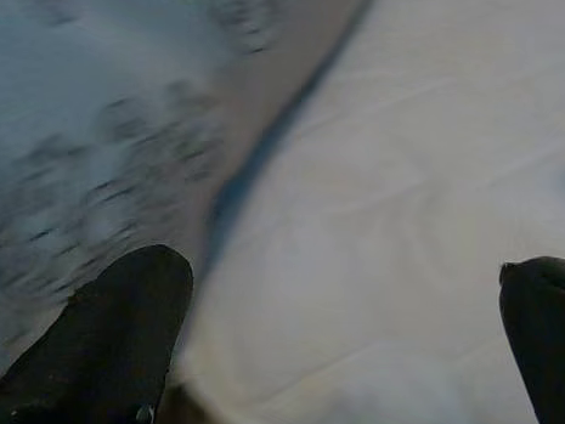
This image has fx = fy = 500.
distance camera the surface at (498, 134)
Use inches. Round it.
Somewhere near 15 in.
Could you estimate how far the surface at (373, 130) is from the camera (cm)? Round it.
Close to 42 cm.
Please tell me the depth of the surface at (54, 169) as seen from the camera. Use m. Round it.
0.19 m from the camera.
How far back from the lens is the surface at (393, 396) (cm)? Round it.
It's 27 cm away.
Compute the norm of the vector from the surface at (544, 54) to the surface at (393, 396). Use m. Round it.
Roughly 0.35 m in a straight line.
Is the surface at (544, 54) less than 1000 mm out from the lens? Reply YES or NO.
YES
